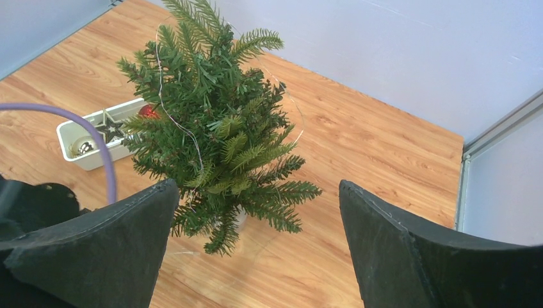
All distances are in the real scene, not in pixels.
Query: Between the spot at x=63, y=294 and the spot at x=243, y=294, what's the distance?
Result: 47.2 centimetres.
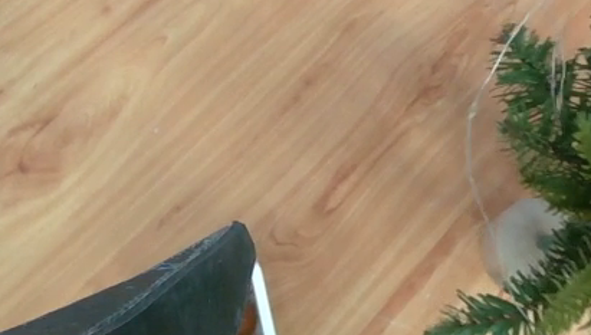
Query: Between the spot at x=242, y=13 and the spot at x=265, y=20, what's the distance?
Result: 2.0 centimetres.
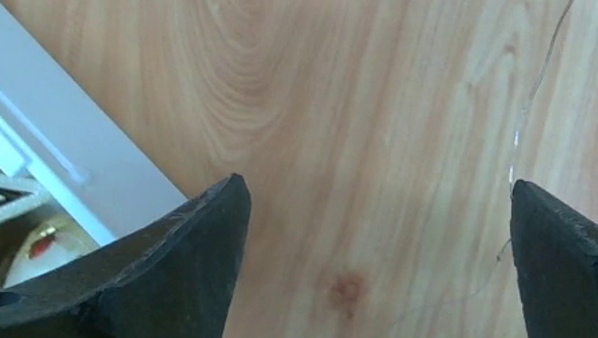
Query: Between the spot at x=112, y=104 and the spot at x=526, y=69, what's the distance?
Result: 14.5 centimetres.
